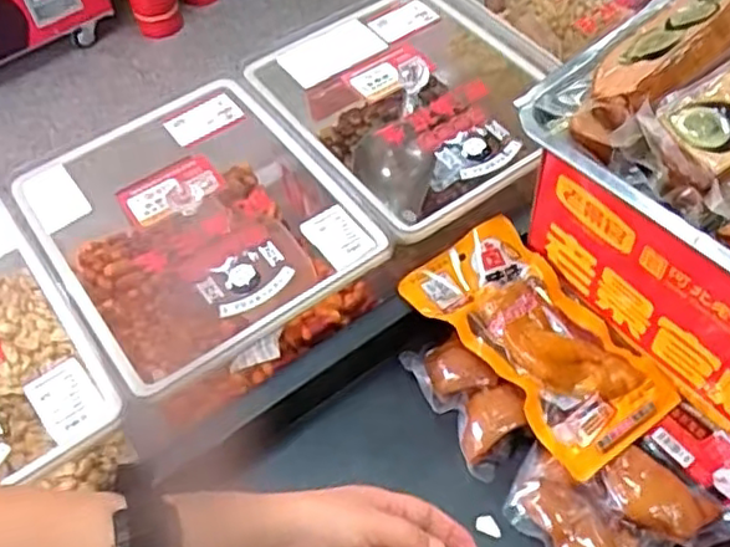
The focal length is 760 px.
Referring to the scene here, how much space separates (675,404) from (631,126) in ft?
0.823

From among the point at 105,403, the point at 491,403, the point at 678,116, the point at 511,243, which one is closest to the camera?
the point at 678,116

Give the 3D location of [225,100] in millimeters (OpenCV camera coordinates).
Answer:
(-136, -170, 747)

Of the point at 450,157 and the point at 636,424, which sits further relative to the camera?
the point at 450,157

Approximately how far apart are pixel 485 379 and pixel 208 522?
280mm

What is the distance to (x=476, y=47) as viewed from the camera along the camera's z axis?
0.891 m

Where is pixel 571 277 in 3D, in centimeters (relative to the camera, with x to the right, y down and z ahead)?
(18.2, 0.4, 66.1)

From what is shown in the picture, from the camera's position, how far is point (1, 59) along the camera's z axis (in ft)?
6.278

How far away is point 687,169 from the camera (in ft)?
1.571

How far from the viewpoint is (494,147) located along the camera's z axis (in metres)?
0.699

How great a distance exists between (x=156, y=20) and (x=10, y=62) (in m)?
0.374

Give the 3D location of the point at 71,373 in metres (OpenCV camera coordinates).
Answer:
(-0.226, 0.077, 0.595)

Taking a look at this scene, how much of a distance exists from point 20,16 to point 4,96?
7.95 inches

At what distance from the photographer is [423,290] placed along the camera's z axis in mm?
674

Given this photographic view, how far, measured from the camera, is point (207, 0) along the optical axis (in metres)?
2.060

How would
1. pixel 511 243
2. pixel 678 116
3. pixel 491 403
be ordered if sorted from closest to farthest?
pixel 678 116 < pixel 491 403 < pixel 511 243

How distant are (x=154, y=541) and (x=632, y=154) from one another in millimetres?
394

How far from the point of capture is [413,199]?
80.9 centimetres

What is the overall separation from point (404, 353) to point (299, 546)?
0.243m

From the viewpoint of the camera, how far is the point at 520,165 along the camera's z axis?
2.207ft

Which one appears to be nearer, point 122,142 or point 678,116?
point 678,116

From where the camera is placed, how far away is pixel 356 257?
641 mm
